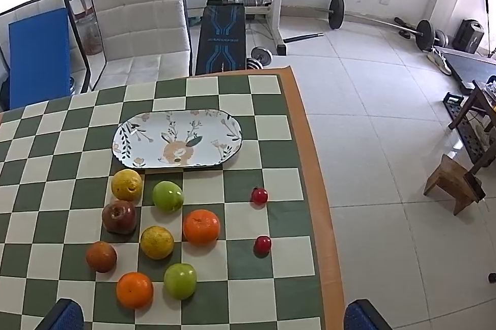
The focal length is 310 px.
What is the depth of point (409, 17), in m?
2.008
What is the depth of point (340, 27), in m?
2.101
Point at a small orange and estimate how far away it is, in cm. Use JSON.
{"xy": [134, 287], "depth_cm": 47.4}
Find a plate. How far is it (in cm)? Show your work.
Location: (180, 138)
Edge pixels: (113, 141), (241, 136)
Size in the image = sqrt((241 - 113)**2 + (141 - 136)**2) = 128 px
Real size ~ 27.2 cm
Distance = focal length * real size / size in the image = 310 * 27.2 / 128 = 65.9 cm
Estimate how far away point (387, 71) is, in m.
1.830
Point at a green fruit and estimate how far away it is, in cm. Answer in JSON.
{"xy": [168, 198], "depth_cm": 54.6}
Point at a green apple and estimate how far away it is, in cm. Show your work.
Location: (180, 278)
Edge pixels: (180, 263), (180, 299)
Size in the image = 299 - 263 = 36 px
Real size ~ 5.9 cm
Distance = focal length * real size / size in the image = 310 * 5.9 / 36 = 50.8 cm
